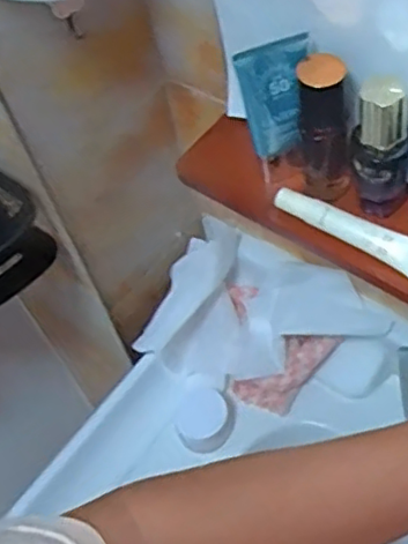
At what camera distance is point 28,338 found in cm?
84.9

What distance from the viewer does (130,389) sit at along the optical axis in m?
0.739

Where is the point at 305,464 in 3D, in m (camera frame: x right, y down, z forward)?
(0.053, 0.097, 0.374)

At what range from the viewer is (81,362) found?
93.8 centimetres

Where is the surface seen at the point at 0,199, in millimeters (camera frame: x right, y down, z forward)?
(-187, -69, 672)

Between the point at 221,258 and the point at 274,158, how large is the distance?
0.213m

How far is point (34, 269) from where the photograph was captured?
63.1cm

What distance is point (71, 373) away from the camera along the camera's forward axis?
0.903 m

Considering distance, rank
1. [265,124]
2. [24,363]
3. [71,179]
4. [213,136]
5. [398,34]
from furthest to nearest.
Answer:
[24,363] → [71,179] → [213,136] → [265,124] → [398,34]

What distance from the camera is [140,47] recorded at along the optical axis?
0.590 meters

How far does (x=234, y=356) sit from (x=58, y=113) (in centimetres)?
30.7

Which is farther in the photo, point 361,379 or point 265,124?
point 361,379

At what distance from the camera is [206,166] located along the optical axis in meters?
0.551

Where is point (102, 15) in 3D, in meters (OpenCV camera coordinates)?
(-0.080, -0.199, 0.537)

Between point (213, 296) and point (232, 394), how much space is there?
10.1 cm

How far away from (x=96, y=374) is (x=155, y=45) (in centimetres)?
48.7

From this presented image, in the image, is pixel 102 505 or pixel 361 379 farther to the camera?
pixel 361 379

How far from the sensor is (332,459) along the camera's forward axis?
37.2 cm

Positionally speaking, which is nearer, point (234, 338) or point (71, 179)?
point (71, 179)

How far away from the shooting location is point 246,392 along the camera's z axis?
744 mm

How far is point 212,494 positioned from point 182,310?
356mm

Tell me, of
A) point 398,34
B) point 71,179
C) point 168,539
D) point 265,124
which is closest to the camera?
point 168,539

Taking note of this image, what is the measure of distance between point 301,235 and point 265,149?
71 millimetres
